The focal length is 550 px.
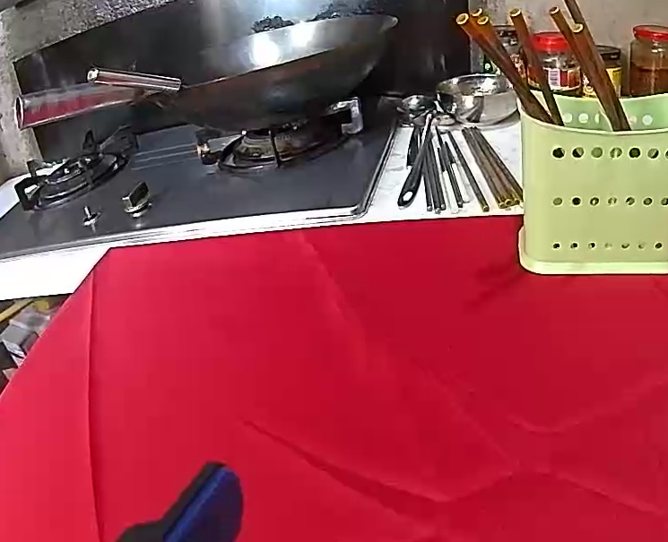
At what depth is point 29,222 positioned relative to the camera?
805 millimetres

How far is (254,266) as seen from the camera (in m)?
0.529

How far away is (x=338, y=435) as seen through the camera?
1.100 feet

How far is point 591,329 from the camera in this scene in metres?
0.363

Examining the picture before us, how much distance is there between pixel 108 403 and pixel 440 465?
267mm

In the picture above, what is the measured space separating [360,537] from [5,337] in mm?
983

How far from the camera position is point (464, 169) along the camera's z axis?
631 millimetres

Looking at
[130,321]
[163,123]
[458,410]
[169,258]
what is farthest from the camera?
[163,123]

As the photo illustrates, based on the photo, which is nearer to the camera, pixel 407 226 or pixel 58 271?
pixel 407 226

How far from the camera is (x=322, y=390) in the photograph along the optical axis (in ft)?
1.220

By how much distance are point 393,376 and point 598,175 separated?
21.1 cm

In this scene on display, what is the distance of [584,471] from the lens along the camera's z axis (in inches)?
10.61

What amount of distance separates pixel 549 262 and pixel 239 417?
0.270 m

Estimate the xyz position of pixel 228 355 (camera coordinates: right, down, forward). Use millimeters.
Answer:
(-84, 64, 426)

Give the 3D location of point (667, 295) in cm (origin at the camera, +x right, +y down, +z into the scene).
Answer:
(25.6, 1.6, 37.3)

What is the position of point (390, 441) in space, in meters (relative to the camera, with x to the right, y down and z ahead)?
(0.032, 0.103, 0.322)

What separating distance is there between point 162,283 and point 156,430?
200mm

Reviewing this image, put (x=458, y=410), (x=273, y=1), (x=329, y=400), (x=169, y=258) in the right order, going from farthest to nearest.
(x=273, y=1)
(x=169, y=258)
(x=329, y=400)
(x=458, y=410)

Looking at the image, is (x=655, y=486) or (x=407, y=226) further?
(x=407, y=226)

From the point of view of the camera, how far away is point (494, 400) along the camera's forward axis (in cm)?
32.9

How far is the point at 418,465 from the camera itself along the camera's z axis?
30.2cm

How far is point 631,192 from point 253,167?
19.42 inches

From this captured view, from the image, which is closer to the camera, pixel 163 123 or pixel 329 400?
pixel 329 400
